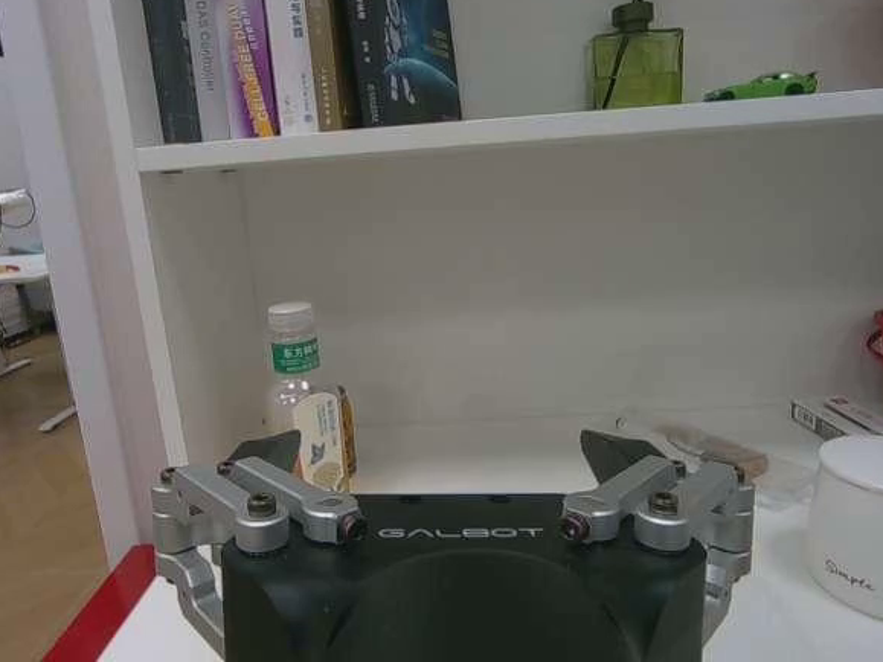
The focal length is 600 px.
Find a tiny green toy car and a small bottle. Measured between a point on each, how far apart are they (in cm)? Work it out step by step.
Tiny green toy car: at (780, 83), depth ≈ 48.4 cm
Small bottle: at (638, 60), depth ≈ 61.4 cm
Difference across the image ≈ 9.8 cm
Depth difference = 61.4 − 48.4 = 13.0 cm
Straight-line distance = √(difference across the image² + depth difference²) = √(9.8² + 13.0²) = 16.3 cm
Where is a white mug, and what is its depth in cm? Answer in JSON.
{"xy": [854, 505], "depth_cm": 39.4}
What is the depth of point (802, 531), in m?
0.48
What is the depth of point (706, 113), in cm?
41.9
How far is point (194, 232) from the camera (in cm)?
56.6
